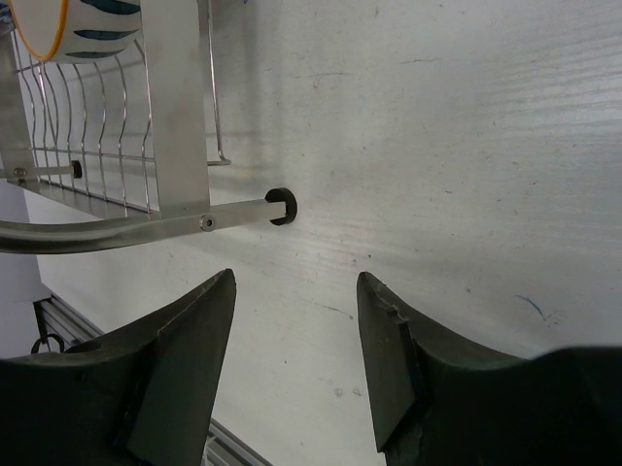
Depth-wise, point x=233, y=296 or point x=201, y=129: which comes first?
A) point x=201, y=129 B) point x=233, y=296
B
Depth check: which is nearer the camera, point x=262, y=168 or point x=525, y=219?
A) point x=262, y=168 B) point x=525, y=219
B
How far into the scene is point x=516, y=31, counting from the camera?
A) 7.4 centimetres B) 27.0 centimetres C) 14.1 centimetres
C
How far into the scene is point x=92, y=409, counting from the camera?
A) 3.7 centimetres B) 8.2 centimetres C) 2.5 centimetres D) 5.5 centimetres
D
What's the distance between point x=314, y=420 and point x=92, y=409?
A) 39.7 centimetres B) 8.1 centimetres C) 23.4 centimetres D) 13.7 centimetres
C
